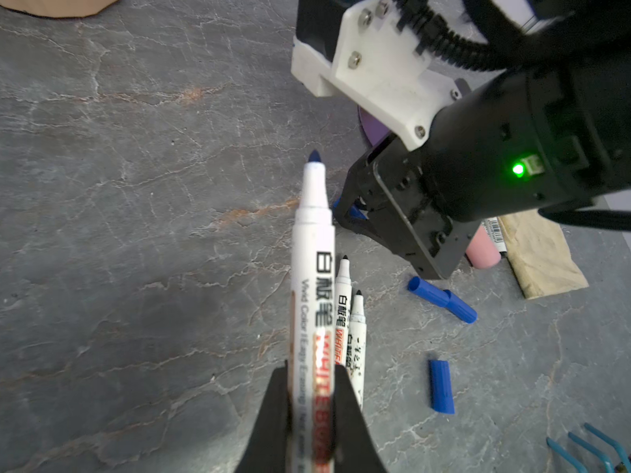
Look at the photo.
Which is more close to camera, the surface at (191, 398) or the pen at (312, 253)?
The pen at (312, 253).

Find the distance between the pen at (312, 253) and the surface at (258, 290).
Around 0.118 metres.

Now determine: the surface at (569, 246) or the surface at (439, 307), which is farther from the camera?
The surface at (569, 246).

